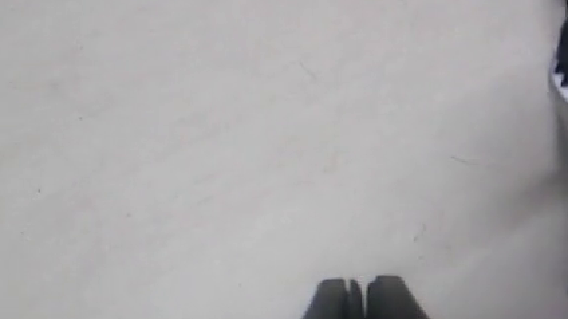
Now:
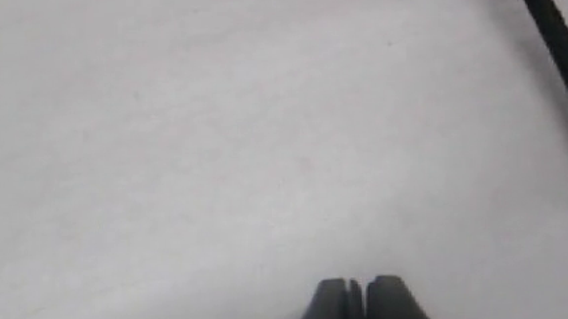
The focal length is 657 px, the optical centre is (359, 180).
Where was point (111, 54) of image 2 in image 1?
[526, 5]
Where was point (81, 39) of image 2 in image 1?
out of view
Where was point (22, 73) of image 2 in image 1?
[479, 24]
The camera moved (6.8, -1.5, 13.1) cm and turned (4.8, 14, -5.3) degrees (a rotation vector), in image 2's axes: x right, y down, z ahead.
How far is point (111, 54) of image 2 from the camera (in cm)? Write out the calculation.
Same point in image 1: (526, 5)
Lens distortion: small
Corrected for the turn = (526, 5) rotated by (-4.8, -14, 5.3) degrees = (373, 76)
Parallax in x = 373 - 111 = 262 px
Pixels from centre = 373 - 359 = 14 px
Depth = (focal length * move right - pixels from centre * move ahead) / parallax = (657 * 6.8 - 14 * 13.1) / 262 = (4467.6 - 183.4) / 262 = 4284.2 / 262 = 16.4 cm
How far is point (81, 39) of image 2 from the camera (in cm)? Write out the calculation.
Same point in image 1: out of view, so can't triangulate
Depth by eye: about 16.7 cm
